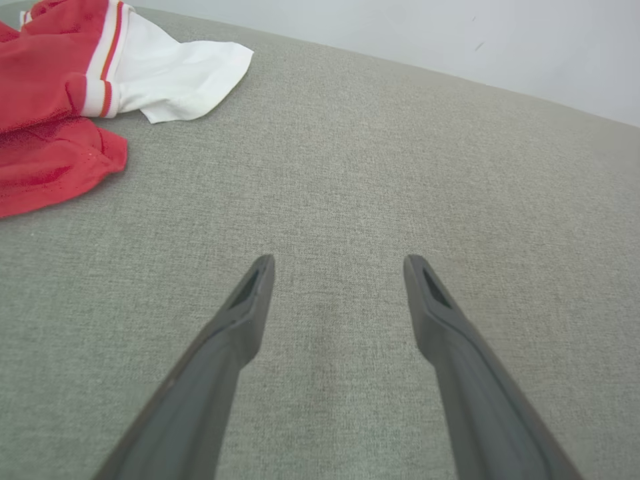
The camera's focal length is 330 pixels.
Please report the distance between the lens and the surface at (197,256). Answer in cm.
16.7 cm
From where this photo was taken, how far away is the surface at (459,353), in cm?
6.8 cm
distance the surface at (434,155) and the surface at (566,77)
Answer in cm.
54.0 cm
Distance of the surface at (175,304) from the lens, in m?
0.154 m
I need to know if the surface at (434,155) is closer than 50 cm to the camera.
yes
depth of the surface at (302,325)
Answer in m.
0.160 m
